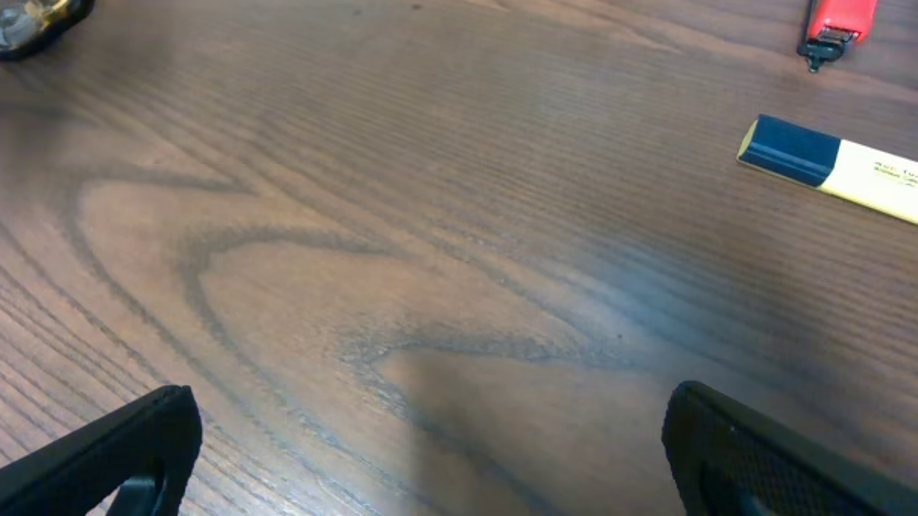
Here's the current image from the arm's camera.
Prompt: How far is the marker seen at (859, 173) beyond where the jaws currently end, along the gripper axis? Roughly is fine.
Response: Approximately 13 cm

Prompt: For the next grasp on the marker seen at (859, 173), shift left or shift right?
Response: Right

